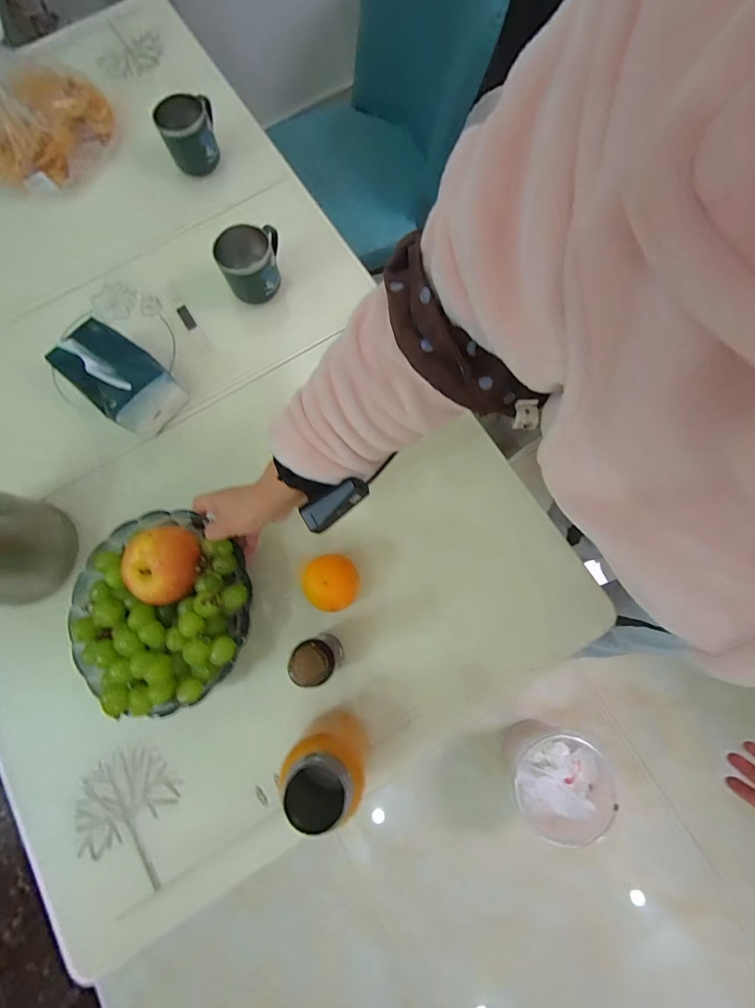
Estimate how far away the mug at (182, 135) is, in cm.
67.5
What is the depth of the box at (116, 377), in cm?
57.9
